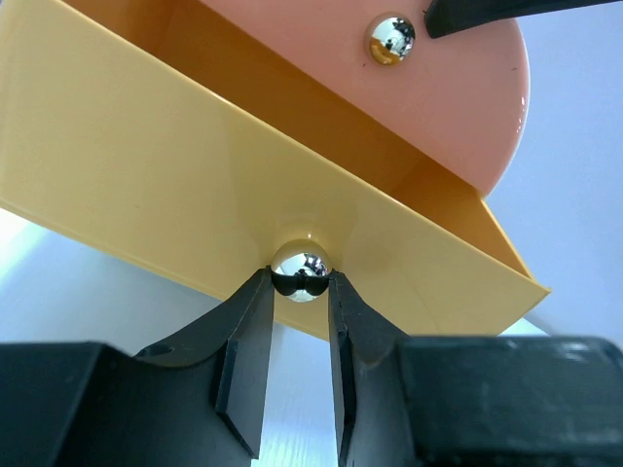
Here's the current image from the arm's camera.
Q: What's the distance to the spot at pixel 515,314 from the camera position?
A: Approximately 6.9 inches
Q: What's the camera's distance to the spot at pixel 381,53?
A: Approximately 6.8 inches
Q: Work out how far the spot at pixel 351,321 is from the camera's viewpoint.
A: Approximately 3.6 inches
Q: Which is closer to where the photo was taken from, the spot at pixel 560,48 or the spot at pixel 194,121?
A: The spot at pixel 194,121
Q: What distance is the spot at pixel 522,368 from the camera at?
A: Approximately 1.3 inches
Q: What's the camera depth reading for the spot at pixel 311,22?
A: Approximately 6.8 inches
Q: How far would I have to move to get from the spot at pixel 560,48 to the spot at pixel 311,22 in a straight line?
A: Approximately 14.1 inches
